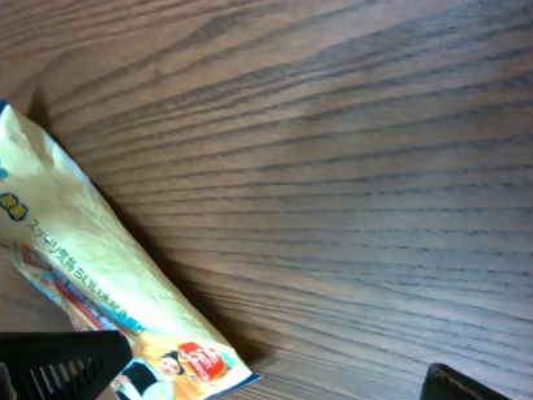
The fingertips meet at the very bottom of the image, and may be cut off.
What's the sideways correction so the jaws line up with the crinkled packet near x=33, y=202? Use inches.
Left by 4.3 inches.
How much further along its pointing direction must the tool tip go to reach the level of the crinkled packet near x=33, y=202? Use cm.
About 16.5 centimeters.
